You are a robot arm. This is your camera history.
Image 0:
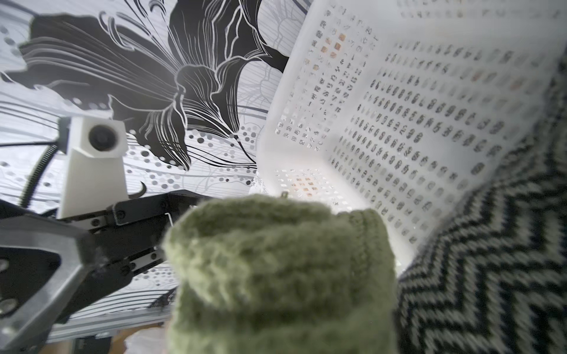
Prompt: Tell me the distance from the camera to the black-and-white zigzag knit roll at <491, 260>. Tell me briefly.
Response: Roughly 9.3 cm.

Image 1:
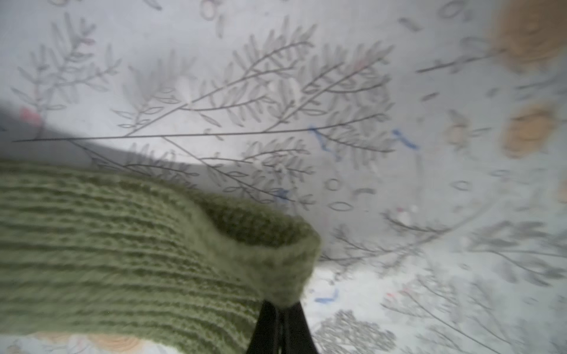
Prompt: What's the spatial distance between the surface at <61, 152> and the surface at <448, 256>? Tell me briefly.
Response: Straight line: 19.4 cm.

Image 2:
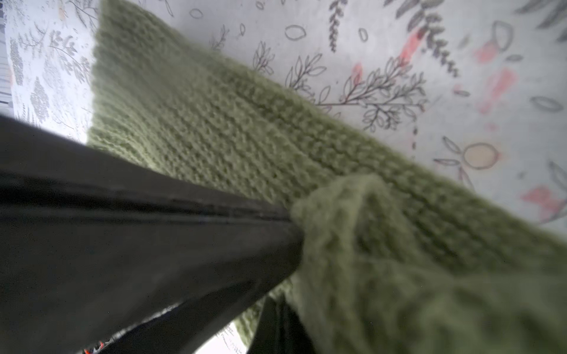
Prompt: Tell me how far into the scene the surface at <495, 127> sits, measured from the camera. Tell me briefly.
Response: I'd say 6.3 cm.

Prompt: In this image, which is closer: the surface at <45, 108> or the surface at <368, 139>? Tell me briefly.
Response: The nearer one is the surface at <368, 139>.

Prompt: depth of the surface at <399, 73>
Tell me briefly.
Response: The camera is 7.3 cm from the surface at <399, 73>.

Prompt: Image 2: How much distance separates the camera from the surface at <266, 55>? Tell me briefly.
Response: It's roughly 9.7 cm from the lens.

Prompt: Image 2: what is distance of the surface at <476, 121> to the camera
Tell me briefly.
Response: Somewhere near 6.5 cm.

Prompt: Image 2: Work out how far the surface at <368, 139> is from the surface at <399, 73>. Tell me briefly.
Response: Roughly 2.4 cm.

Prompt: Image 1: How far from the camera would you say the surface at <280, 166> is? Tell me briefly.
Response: Depth: 9.0 cm.

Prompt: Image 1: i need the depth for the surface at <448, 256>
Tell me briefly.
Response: About 10.2 cm from the camera.

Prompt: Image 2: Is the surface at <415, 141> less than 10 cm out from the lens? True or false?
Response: true

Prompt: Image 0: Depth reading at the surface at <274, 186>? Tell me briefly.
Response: Depth: 25.4 cm.

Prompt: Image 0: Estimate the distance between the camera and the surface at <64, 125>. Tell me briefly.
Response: It's 16.5 cm away.

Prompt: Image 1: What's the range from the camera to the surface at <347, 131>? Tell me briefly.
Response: Maybe 8.5 cm.

